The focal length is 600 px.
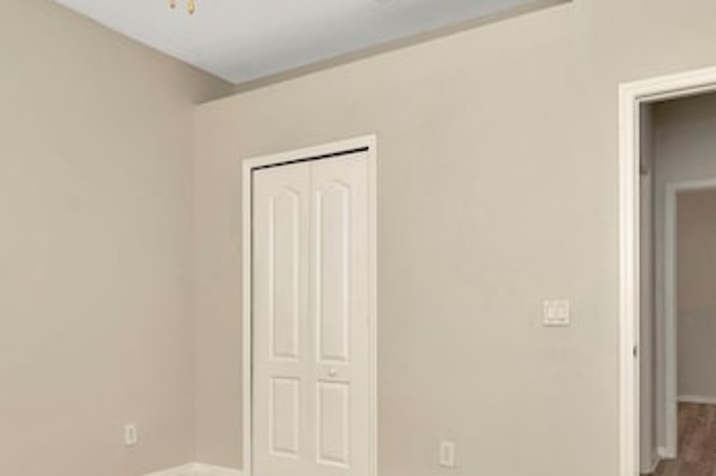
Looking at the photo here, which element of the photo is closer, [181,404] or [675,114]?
[181,404]

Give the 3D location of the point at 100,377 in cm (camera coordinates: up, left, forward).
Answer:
(-90, 166, 368)

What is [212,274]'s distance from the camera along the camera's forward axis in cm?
439

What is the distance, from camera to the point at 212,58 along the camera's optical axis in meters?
4.58

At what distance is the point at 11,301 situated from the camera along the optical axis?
3254 millimetres

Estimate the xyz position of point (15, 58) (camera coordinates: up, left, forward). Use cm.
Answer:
(101, 196, 344)

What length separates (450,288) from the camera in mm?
3448

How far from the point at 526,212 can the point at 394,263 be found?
823 mm

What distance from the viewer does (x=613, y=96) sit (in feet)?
10.2

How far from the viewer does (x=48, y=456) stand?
3307 mm

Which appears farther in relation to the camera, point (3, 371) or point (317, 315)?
point (317, 315)

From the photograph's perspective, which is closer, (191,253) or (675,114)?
(191,253)

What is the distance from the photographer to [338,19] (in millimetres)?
4052

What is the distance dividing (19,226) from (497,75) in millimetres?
2794

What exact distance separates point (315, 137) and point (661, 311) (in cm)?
326

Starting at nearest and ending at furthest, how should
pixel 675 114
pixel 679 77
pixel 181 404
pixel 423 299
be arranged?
pixel 679 77, pixel 423 299, pixel 181 404, pixel 675 114

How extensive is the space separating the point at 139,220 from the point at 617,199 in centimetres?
294

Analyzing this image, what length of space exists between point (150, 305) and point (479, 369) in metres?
2.27

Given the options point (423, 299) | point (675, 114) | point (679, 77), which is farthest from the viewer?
point (675, 114)

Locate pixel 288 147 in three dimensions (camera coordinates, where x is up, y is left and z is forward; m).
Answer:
(0.59, 0.48, 4.14)

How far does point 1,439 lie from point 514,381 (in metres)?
2.82

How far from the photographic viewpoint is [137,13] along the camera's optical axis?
12.7 ft

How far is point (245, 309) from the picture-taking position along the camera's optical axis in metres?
4.20
